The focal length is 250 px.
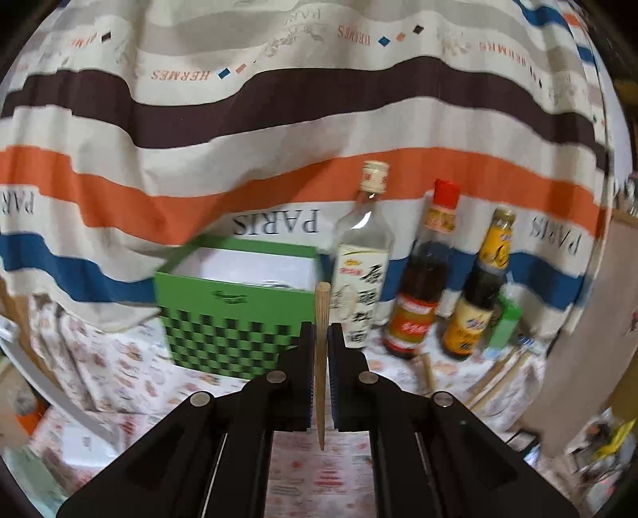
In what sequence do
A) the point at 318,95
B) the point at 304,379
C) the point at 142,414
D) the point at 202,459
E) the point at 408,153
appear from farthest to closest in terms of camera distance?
the point at 142,414 > the point at 408,153 > the point at 318,95 > the point at 304,379 > the point at 202,459

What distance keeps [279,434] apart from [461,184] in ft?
1.525

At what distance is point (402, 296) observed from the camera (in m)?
0.315

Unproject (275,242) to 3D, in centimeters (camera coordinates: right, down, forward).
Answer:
(-6.0, -3.4, 34.5)

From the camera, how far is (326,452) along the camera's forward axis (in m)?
0.302

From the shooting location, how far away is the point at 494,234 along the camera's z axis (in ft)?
0.893

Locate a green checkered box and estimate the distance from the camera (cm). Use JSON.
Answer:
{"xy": [235, 315], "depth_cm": 22.5}

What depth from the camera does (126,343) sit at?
266 mm

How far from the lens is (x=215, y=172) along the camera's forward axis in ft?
0.757

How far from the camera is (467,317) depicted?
30.8cm

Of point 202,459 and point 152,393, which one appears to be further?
point 152,393

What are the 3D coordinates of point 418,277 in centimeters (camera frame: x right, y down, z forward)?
(12.8, 1.5, 29.5)

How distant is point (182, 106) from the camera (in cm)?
22.5

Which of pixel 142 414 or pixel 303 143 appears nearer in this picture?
pixel 303 143

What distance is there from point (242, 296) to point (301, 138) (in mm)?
182

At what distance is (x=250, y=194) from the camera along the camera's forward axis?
28.5 centimetres

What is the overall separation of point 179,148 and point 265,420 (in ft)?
0.938

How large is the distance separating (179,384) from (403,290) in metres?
0.350
